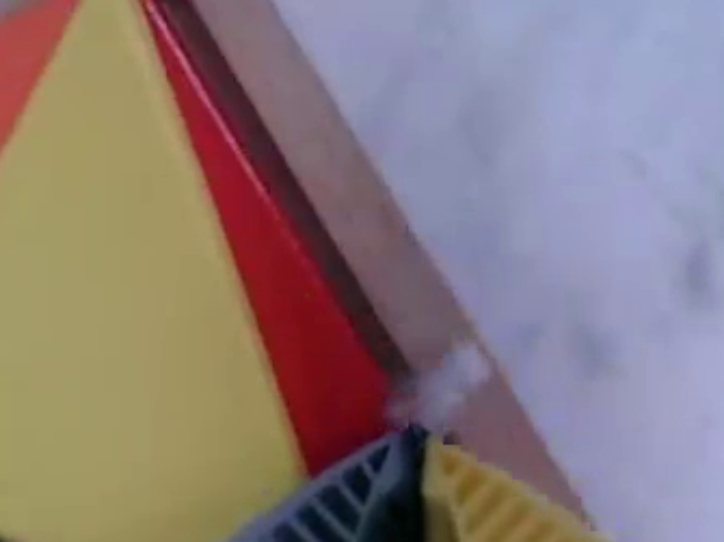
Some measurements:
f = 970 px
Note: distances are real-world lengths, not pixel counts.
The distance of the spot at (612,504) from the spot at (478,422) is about 0.9 inches.
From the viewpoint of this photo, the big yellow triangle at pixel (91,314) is 4.8 inches away.
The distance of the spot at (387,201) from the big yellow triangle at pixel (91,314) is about 1.5 inches.
